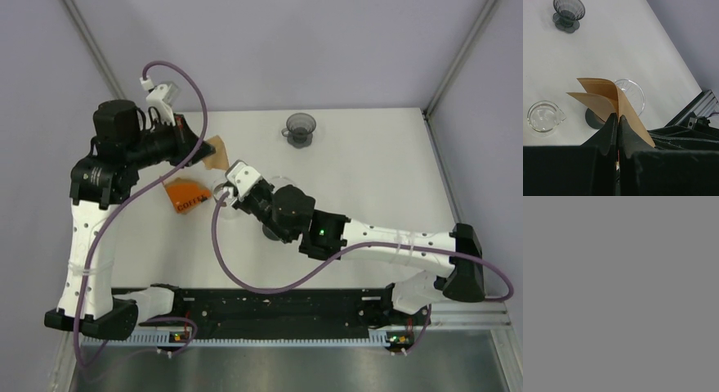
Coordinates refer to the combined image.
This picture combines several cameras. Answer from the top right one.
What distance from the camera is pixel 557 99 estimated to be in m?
0.51

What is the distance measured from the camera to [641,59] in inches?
28.34

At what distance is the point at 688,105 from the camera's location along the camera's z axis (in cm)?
78.6

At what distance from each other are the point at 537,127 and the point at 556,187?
39.8 cm

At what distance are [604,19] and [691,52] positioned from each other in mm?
489

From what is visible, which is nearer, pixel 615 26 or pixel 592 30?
pixel 592 30

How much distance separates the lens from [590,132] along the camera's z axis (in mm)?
533

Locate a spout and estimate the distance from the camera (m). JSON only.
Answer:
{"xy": [560, 117], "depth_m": 0.387}

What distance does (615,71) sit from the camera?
64.1 centimetres

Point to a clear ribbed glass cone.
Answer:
(633, 94)

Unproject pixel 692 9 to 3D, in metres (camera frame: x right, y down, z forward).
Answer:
(0.338, -0.417, 0.759)

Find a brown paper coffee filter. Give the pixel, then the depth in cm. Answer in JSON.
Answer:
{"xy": [600, 95], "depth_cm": 17.2}

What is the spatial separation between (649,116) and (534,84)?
0.44 m

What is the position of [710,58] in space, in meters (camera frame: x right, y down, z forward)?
(0.447, -0.198, 0.802)

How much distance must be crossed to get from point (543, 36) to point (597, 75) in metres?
0.23

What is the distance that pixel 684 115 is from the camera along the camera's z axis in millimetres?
744

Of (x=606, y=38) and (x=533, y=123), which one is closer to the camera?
(x=533, y=123)

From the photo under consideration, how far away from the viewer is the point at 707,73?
85.4 centimetres

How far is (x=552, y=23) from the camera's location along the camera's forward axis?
0.57 meters
